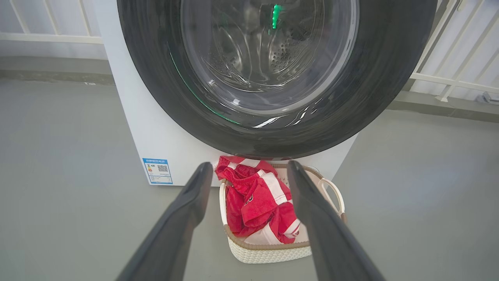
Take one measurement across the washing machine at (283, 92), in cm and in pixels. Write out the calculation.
True size ≈ 54.8 cm
Opposite edges: (118, 92), (398, 92)
Size in the image = 398 − 118 = 280 px
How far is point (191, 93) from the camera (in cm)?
38.5
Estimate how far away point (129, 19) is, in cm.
30.0
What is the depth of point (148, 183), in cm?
60.8
